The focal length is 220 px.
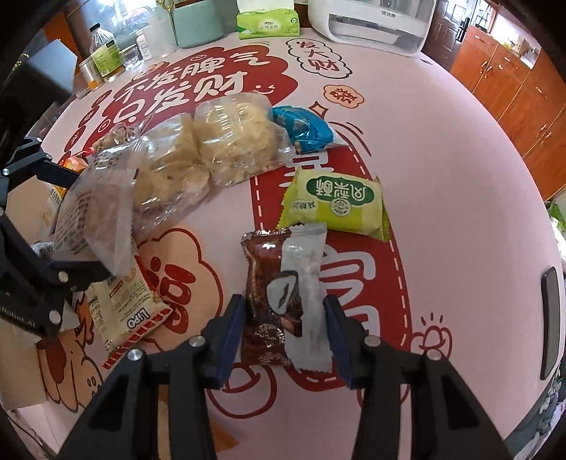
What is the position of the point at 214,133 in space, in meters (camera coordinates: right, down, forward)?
(-0.053, -0.084, 0.144)

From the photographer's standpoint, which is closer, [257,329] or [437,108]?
[257,329]

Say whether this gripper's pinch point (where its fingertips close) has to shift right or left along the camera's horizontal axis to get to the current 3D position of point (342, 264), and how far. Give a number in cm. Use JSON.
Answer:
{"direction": "right", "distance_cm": 3.7}

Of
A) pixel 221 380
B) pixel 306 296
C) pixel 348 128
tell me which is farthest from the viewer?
pixel 348 128

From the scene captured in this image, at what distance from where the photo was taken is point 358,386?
0.061m

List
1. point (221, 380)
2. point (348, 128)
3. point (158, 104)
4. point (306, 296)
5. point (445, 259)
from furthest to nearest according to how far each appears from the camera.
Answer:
point (158, 104) > point (348, 128) > point (445, 259) > point (306, 296) > point (221, 380)

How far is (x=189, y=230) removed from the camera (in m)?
0.144

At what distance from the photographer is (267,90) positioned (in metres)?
0.207

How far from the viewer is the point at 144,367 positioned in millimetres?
57

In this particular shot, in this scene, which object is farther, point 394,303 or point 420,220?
point 420,220

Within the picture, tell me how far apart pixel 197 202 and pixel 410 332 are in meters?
0.179

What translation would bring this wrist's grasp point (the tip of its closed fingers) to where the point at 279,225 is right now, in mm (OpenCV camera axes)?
(-4, -48, 12)

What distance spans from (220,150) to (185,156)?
27 millimetres

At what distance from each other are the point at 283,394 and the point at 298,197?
122mm

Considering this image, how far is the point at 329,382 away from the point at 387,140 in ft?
0.694

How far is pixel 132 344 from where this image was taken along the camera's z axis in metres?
0.103

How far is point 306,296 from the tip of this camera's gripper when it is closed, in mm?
26

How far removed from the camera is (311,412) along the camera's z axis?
0.102 metres

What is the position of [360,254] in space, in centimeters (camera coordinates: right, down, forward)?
(5.1, 0.7, 13.8)

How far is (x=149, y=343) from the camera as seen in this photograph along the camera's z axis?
4.54 inches

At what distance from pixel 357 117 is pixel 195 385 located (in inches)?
9.67

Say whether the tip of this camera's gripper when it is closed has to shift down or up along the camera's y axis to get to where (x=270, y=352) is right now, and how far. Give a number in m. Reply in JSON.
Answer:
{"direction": "down", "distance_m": 0.023}

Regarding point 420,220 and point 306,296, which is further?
point 420,220

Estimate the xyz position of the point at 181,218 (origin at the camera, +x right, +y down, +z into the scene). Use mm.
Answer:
(-76, -19, 148)

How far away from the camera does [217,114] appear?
0.150 meters

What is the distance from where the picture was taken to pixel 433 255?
137 millimetres

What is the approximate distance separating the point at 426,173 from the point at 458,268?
9.2 centimetres
